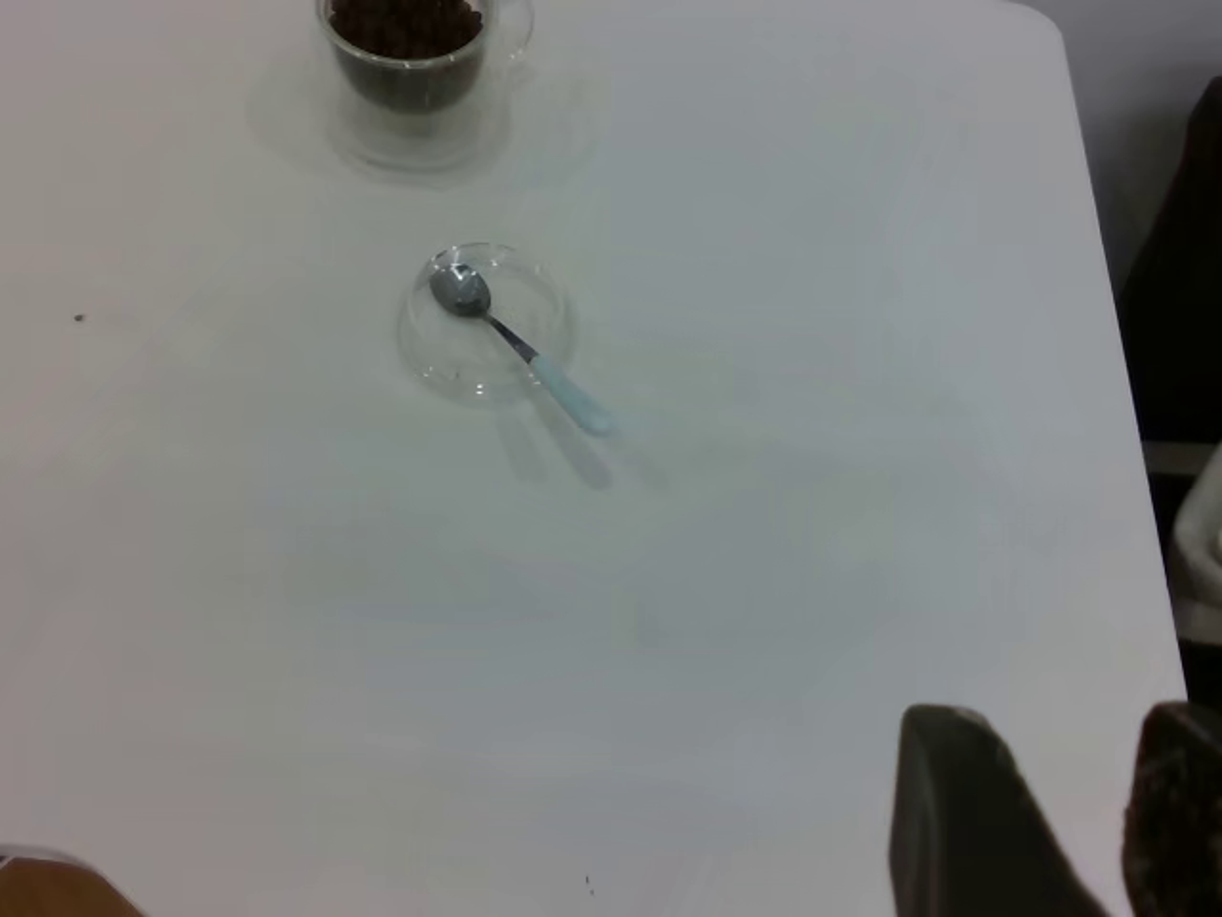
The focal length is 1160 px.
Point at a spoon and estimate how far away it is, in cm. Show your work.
Position in the image: (455, 285)
Edge pixels: (438, 267), (606, 435)
Span in the image = sqrt((606 - 438)**2 + (435 - 267)**2) = 238 px
Actual span ~ 12.2 cm
Depth = focal length * actual span / span in the image = 1160 * 12.2 / 238 = 59.5 cm
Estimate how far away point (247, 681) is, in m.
0.472
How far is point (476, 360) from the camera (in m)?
0.561
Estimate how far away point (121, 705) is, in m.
0.463
